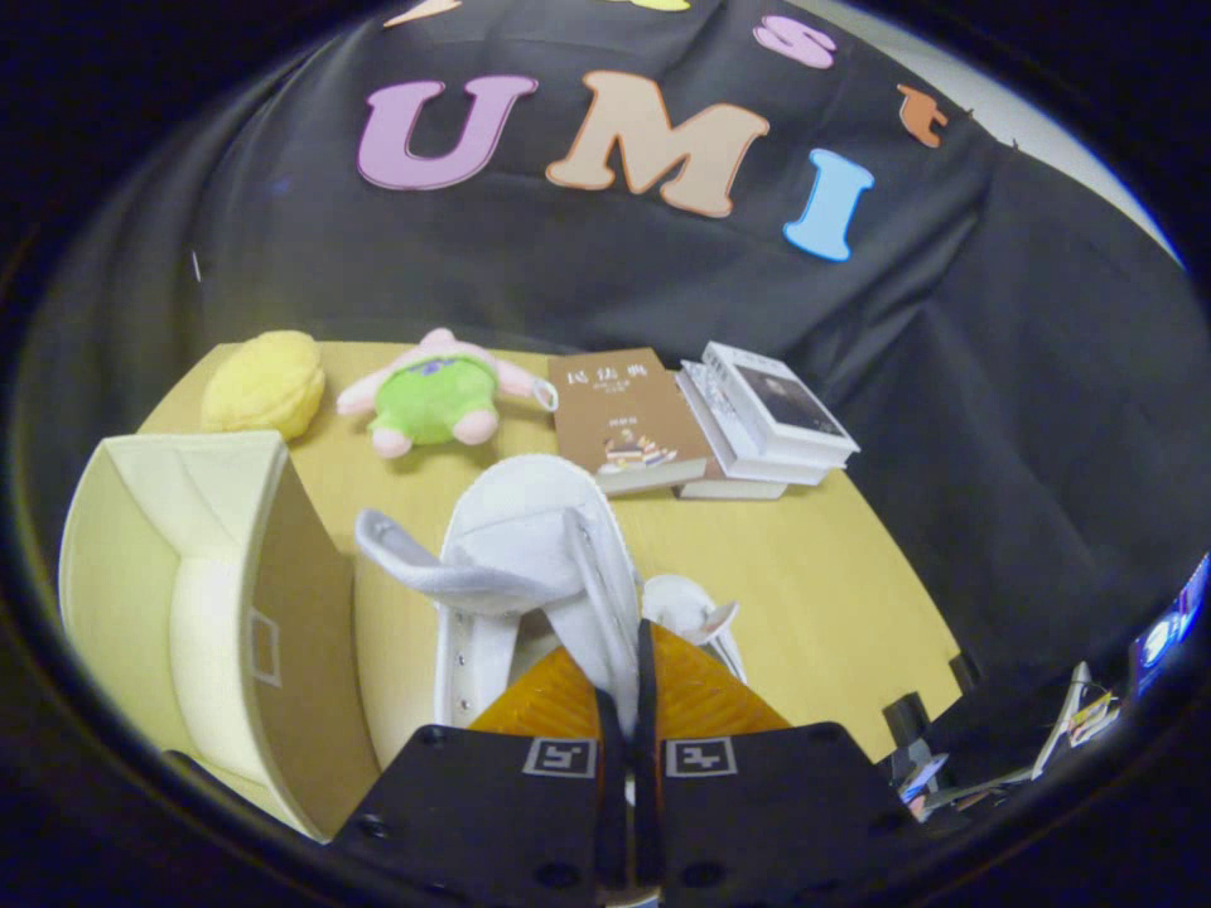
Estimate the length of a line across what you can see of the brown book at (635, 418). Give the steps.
Physical size ≈ 16.8 cm
Edges: (557, 429), (689, 412)
Apparent size = √((689 − 557)² + (429 − 412)²) = 133 px
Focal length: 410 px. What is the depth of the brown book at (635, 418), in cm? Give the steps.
Distance from the camera = focal length × physical size / apparent size = 410 × 16.8 / 133 = 51.8 cm
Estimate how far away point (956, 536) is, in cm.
76.7
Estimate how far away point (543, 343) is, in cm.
84.3
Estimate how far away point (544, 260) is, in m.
0.692
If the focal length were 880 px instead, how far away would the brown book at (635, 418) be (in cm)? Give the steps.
Distance from the camera = focal length × physical size / apparent size = 880 × 16.8 / 133 = 111.2 cm
